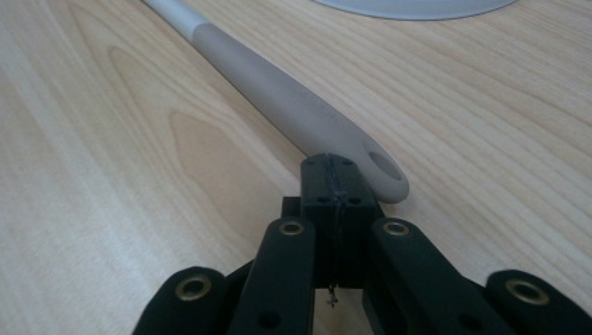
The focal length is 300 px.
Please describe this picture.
A black gripper is at the end of a utensil's grey-brown handle, which lies on a light wood-grain surface with the edge of a pale round object at the top.
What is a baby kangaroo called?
A joey
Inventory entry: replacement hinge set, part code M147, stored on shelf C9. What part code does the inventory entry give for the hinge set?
The part code is M147.
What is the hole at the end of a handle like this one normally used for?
It is normally used to hang the item on a hook.
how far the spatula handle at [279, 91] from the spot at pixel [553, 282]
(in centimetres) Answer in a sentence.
The spot at pixel [553, 282] lies at a distance from the spatula handle at [279, 91] of about 11.1 centimeters.
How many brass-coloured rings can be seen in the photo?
Four rings
